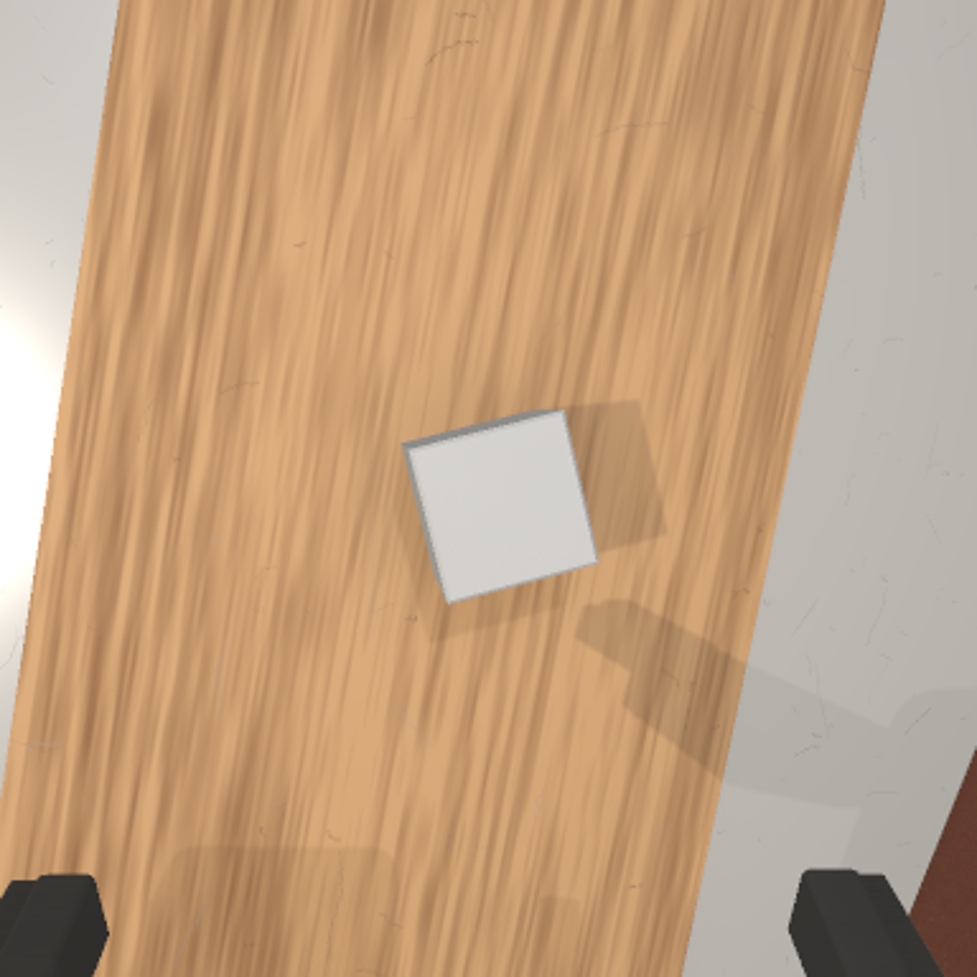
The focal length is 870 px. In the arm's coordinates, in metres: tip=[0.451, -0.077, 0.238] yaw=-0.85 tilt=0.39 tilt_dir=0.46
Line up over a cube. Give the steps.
Cube: at (499, 502)
Where the gripper would land: (398, 626)
Error right in the picture ~ 0.025 m
Error up in the picture ~ 0.042 m
Picture right, in the arm's axes = (cos(yaw), sin(yaw)) = (cos(-0.85), sin(-0.85)) = (0.660, -0.751)
Picture up, in the arm's axes = (-sin(yaw), cos(yaw)) = (0.751, 0.660)
Move = error right * picture right + error up * picture up = 0.025 * (0.660, -0.751) + 0.042 * (0.751, 0.660) = (0.048, 0.009) m
Goal = tip + move = (0.451, -0.077) + (0.048, 0.009) = (0.499, -0.068) m
Length of the move = sqrt(0.048**2 + 0.009**2) = 0.049 m
Lined up before the move (within 0.02 m)? 0.049 >= 0.02, so no
